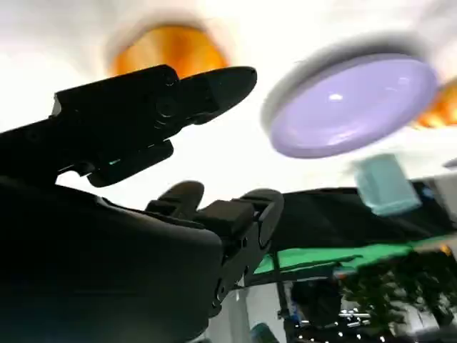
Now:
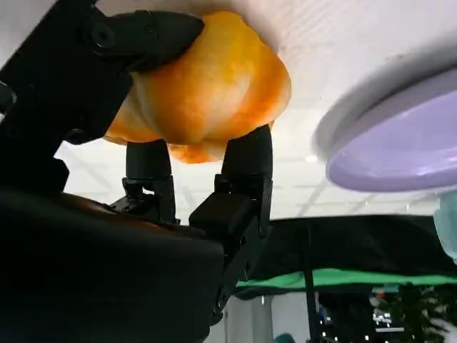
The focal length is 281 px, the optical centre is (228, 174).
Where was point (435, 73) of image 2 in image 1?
[319, 68]
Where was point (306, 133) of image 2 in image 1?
[252, 113]
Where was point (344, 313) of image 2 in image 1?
[315, 307]
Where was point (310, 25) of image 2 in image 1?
[244, 43]
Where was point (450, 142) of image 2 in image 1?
[347, 116]
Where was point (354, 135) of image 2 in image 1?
[279, 108]
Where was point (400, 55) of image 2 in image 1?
[296, 58]
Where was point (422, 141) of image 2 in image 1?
[330, 116]
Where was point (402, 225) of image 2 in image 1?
[348, 205]
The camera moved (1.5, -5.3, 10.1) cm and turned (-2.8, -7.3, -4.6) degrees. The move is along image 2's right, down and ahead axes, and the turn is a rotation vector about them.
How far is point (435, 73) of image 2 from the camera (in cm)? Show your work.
Same point in image 1: (319, 68)
Lens distortion: small
With the camera's turn undone = (319, 68) rotated by (2.8, 7.3, 4.6) degrees = (372, 55)
Parallax in x = 372 - 435 = -63 px
Pixels from centre = 372 - 228 = 144 px
Depth = (focal length * move right - pixels from centre * move ahead) / parallax = (281 * 1.5 - 144 * 10.1) / (-63) = (421.5 - 1454.4) / (-63) = -1032.9 / (-63) = 16.4 cm
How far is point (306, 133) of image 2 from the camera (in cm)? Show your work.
Same point in image 1: (252, 113)
Lens distortion: small
With the camera's turn undone = (252, 113) rotated by (2.8, 7.3, 4.6) degrees = (295, 101)
Parallax in y = 101 - 133 = -32 px
Pixels from centre = 101 - 174 = -73 px
Depth = (focal length * move down - pixels from centre * move ahead) / parallax = (281 * (-5.3) - (-73) * 10.1) / (-32) = (-1489.3 - (-737.3)) / (-32) = -752 / (-32) = 23.5 cm
